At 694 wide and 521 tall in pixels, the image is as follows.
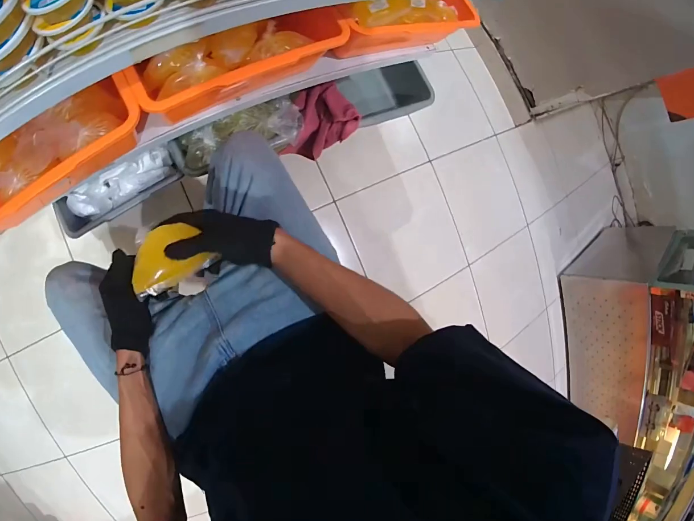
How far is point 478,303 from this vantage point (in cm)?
127.3

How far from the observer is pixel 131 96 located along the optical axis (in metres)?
0.326

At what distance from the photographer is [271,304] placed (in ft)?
1.479

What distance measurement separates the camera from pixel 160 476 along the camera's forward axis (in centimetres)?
32.7

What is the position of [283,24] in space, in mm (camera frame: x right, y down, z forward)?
(-73, -338, 414)

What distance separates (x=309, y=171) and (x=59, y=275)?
0.769 meters

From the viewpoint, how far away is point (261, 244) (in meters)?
0.462

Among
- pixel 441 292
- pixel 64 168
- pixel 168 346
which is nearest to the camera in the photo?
pixel 64 168

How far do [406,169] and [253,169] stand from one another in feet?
2.519

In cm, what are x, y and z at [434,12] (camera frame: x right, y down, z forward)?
(19.4, -46.1, 52.8)

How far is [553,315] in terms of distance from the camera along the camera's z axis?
146.4 centimetres

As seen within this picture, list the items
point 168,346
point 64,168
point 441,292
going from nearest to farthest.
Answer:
1. point 64,168
2. point 168,346
3. point 441,292

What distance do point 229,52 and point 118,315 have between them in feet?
1.266

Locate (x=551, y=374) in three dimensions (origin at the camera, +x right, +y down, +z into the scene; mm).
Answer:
(1050, 544, 1460)

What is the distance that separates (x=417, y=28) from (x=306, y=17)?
20.1 cm

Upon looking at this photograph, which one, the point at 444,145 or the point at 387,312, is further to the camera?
the point at 444,145

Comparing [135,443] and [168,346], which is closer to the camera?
[135,443]

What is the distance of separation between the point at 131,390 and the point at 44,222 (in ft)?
2.493

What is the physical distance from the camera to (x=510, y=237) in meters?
1.347

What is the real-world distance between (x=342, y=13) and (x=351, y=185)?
0.677 metres

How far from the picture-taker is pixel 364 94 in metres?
0.958

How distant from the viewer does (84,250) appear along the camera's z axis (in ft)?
2.574

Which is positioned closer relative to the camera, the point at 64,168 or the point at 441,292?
the point at 64,168
